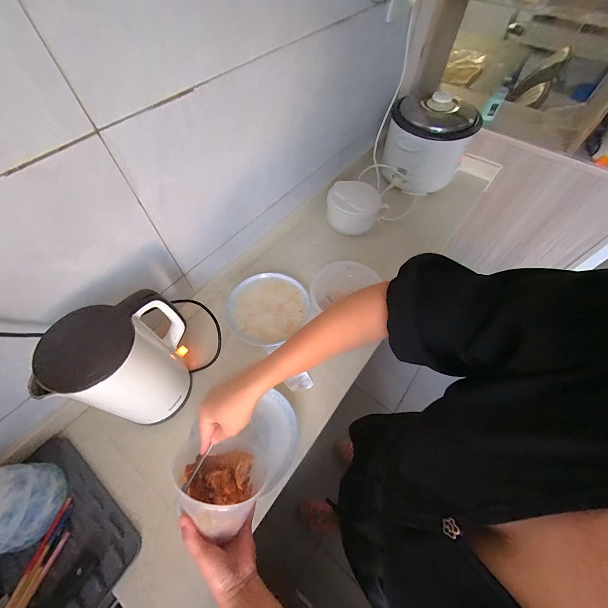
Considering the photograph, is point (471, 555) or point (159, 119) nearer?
point (471, 555)

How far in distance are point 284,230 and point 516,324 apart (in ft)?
2.183

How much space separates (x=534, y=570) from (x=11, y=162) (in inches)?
23.09

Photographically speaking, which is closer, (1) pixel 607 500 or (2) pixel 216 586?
(1) pixel 607 500

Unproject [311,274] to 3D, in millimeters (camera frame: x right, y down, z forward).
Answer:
(21, -82, 786)

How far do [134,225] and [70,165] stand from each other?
4.61 inches

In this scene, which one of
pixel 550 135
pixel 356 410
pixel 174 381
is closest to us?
pixel 174 381

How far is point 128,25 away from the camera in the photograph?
0.339m

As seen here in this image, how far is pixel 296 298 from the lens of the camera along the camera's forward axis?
67.7 cm

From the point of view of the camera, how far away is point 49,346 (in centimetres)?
40.1

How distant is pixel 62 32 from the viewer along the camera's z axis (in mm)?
300

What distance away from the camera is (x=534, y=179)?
35.56 inches

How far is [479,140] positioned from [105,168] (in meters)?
1.010

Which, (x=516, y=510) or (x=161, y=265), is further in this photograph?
(x=161, y=265)

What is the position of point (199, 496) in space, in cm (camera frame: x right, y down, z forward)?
(-14.8, 27.3, 39.9)

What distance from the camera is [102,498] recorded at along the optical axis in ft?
1.620

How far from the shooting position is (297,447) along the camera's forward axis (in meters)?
0.540

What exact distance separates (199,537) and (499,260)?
1.244 m

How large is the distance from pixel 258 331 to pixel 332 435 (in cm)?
86.1

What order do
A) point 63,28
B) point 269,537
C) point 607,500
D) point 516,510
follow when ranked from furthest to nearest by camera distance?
point 269,537
point 63,28
point 516,510
point 607,500

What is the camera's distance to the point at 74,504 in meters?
0.485

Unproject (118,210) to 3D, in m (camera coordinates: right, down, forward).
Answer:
(-0.283, -0.143, 0.428)

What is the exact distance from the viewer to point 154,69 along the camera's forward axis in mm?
378
